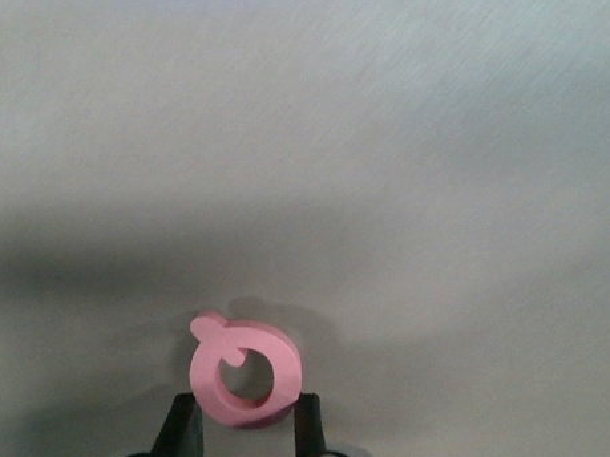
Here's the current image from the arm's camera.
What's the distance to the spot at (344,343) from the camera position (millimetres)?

171 mm

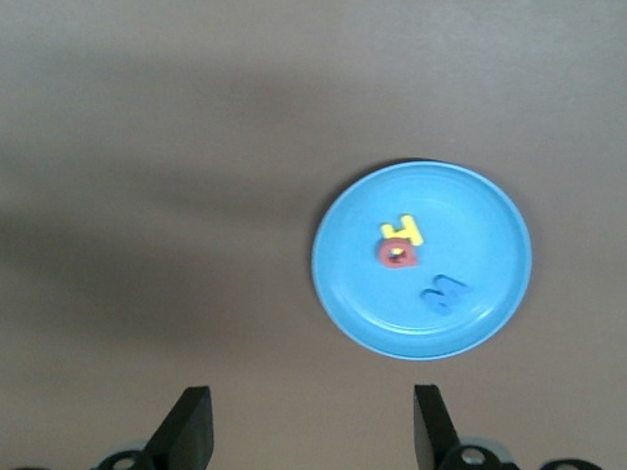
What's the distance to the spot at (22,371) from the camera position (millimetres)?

578 mm

